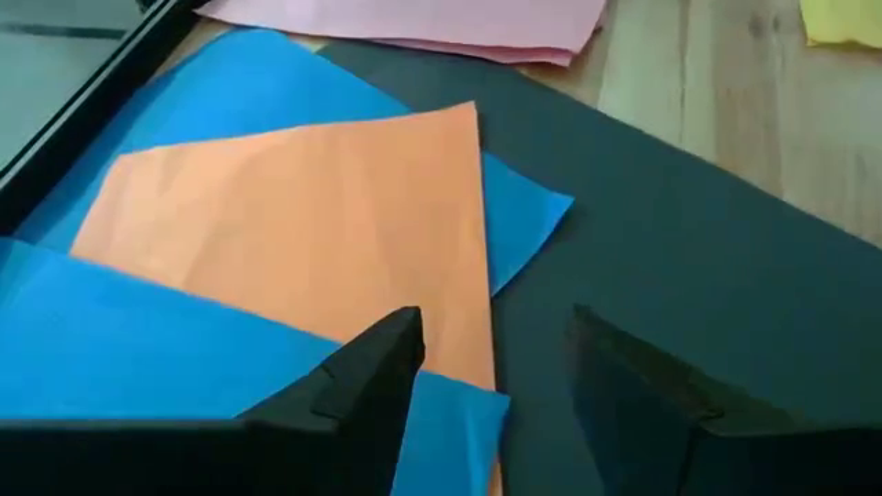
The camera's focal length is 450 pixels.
- the pink sheet at pixel (506, 32) lateral offset from jaws: Right: 1 in.
- the blue paper at pixel (124, 349) lateral offset from the jaws: Left: 6 in.
- gripper-frame up/down to the pink sheet at pixel (506, 32): Up: 4 in.
- fingers to the blue paper at pixel (124, 349) forward along the gripper's axis: 3 in.
- gripper-frame vertical shift to the blue sheet at pixel (252, 87): Up: 2 in.
- hand lateral shift for the orange sheet at pixel (310, 222): Left: 3 in.
- sideways alignment to the blue sheet at pixel (252, 87): Left: 6 in.
